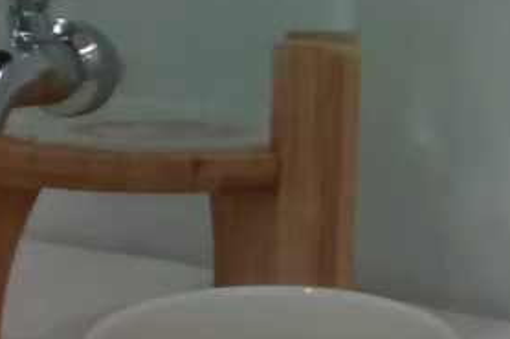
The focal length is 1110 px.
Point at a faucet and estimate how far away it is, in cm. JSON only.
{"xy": [61, 63], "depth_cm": 36.8}
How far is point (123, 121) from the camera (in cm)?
38.7
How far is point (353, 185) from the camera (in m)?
0.378
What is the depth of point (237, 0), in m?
0.393
